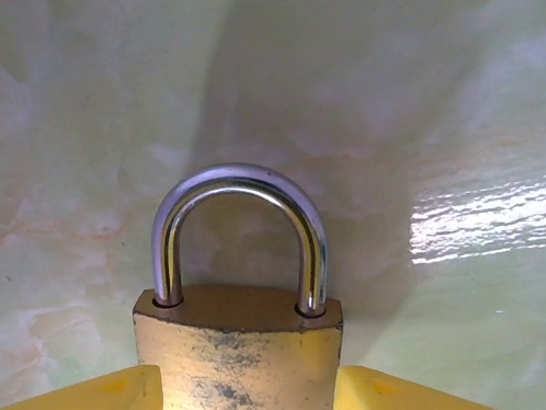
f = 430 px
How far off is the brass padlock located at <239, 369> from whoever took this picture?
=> about 9.3cm
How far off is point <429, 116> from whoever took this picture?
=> about 8.9cm
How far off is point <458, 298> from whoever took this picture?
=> about 10.4cm
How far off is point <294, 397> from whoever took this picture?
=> about 9.6cm
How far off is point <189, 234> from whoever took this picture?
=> about 10.1cm
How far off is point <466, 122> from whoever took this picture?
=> about 8.9cm
